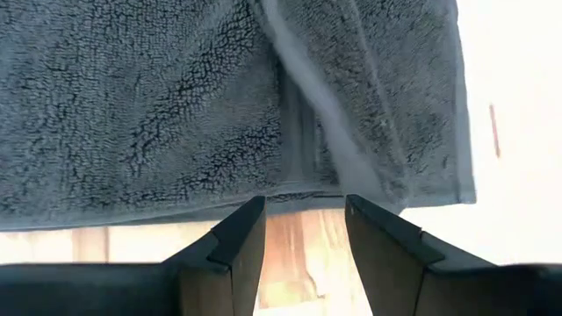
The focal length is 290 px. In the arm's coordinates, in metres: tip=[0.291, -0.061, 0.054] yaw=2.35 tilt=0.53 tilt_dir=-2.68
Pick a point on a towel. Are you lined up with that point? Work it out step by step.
Towel: pixel (188, 105)
Where the gripper would land: (284, 208)
Offset right in the image ≈ -0.054 m
Offset up in the image ≈ 0.055 m
Image right, in the arm's axes = (cos(yaw), sin(yaw)) = (cos(2.35), sin(2.35)) = (-0.703, 0.711)
Image up, in the arm's axes = (-sin(yaw), cos(yaw)) = (-0.711, -0.703)
Move = offset right · image right + offset up · image up = -0.054 · (-0.703, 0.711) + 0.055 · (-0.711, -0.703) = (-0.001, -0.077) m
New position = tip + move = (0.291, -0.061) + (-0.001, -0.077) = (0.290, -0.138) m
Length of the move = √((-0.001)² + (-0.077)²) = 0.077 m
Lined up (within 0.02 m)? 0.077 ≥ 0.02, so no
